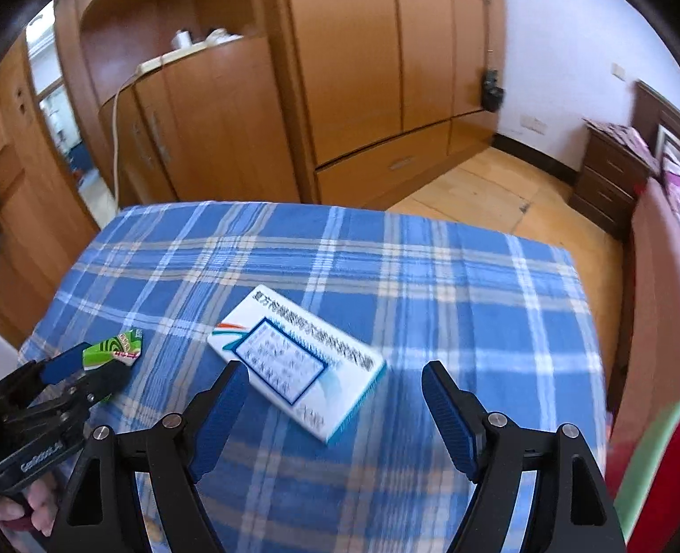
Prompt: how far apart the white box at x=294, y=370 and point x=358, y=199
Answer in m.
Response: 0.872 metres

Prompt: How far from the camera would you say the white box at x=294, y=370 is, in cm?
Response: 12.3 centimetres

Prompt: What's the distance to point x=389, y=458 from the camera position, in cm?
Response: 10.8 centimetres

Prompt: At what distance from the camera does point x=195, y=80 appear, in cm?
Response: 44.1 centimetres

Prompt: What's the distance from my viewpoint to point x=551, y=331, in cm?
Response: 14.0 centimetres

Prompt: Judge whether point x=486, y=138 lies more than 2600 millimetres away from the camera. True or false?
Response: false

